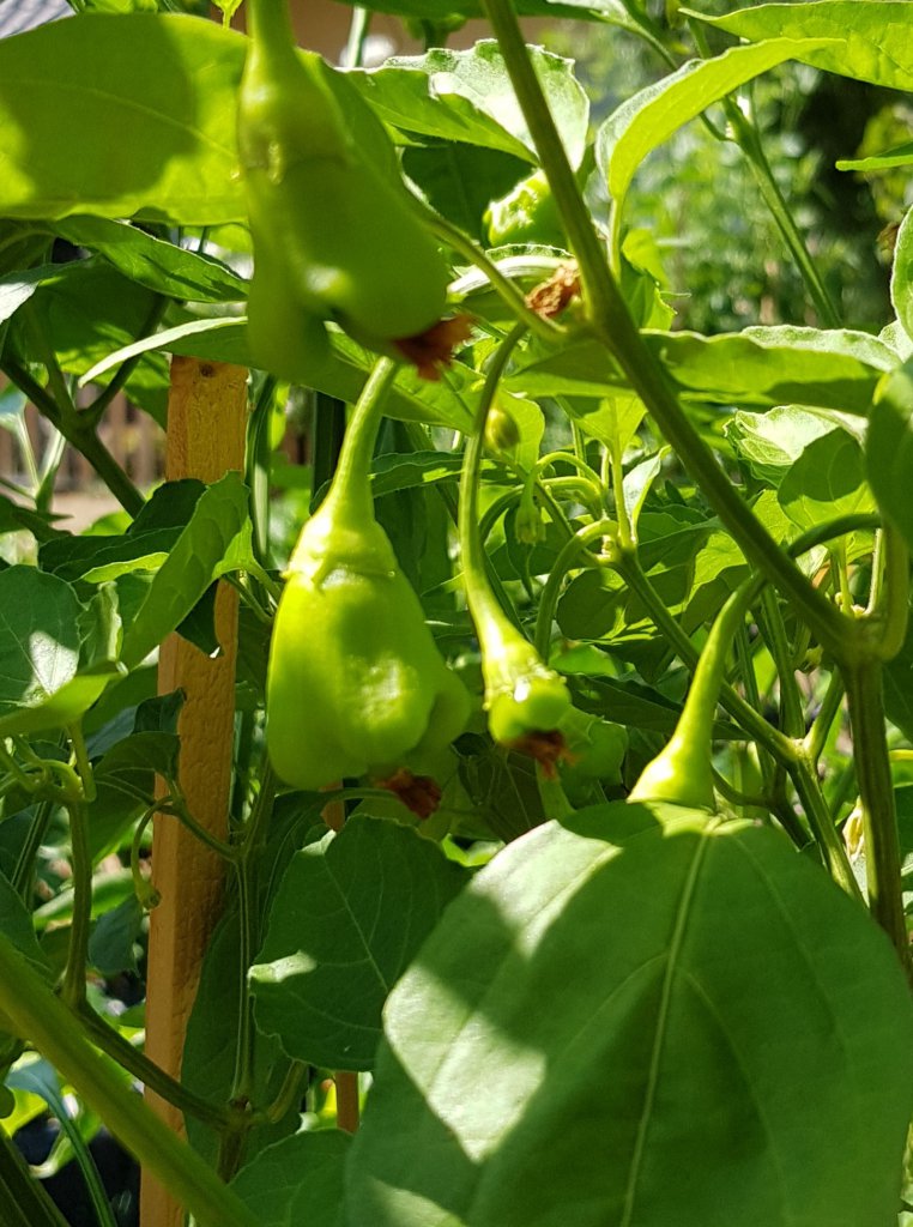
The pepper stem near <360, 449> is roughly 0.006 m across.
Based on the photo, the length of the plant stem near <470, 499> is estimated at 0.056 m.
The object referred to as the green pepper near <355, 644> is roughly 0.074 m long.
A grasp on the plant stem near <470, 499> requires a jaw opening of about 0.003 m.
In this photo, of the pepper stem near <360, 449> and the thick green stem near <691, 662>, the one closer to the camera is the pepper stem.
